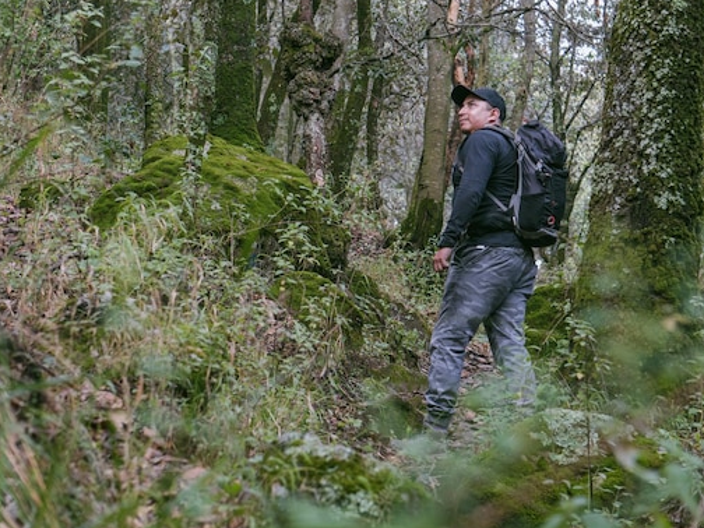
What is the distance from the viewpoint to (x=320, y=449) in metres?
2.94

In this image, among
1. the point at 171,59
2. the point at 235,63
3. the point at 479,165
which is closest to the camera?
the point at 479,165

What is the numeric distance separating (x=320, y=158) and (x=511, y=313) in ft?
15.4

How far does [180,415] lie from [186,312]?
4.27ft

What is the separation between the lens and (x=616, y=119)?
6.11 metres

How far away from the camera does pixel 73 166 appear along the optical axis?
773 centimetres

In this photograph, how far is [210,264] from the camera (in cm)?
563

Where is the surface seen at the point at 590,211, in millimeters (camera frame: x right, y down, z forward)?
(1941, -427, 6270)

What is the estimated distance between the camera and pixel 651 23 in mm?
5958

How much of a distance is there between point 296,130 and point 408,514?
9131mm

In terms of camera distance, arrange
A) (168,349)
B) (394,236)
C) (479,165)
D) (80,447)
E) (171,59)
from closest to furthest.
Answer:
(80,447) < (168,349) < (479,165) < (394,236) < (171,59)

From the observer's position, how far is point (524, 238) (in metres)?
5.50

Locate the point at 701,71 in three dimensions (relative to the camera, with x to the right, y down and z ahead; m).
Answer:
(2.72, -1.49, 5.97)

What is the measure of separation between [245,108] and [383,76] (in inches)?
185

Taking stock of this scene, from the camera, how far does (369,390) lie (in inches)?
232

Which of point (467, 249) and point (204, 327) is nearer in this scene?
point (204, 327)

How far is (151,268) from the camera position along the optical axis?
4783mm

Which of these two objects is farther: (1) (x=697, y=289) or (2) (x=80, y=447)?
(1) (x=697, y=289)

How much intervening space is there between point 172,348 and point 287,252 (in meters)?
3.21

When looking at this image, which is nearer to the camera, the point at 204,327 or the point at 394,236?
the point at 204,327

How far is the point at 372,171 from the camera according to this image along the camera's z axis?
553 inches

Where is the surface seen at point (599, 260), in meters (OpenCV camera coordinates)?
(1.96, -0.03, 6.10)

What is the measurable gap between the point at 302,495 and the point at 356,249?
33.4ft
